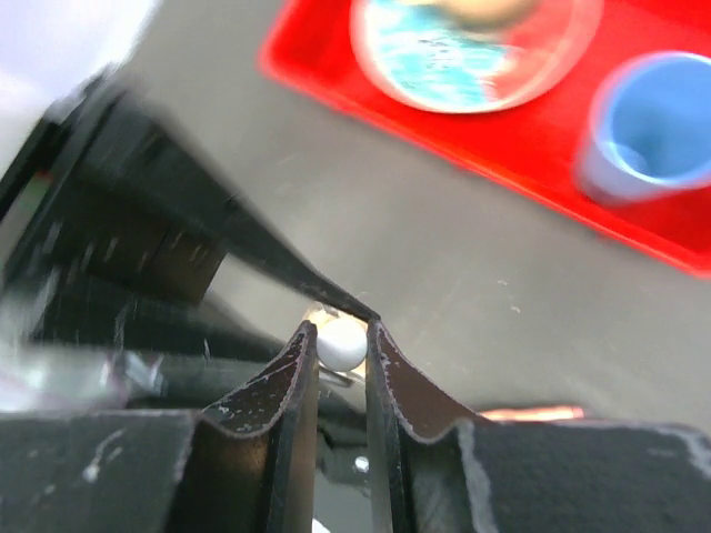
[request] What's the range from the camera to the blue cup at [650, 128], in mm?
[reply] 359 mm
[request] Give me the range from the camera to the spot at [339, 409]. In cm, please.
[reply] 44.9 cm
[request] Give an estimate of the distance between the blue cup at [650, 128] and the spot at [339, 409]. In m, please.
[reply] 0.382 m
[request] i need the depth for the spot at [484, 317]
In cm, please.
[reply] 42.7 cm
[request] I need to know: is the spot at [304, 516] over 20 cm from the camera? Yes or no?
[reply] no
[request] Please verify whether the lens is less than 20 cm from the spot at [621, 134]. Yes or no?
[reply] no
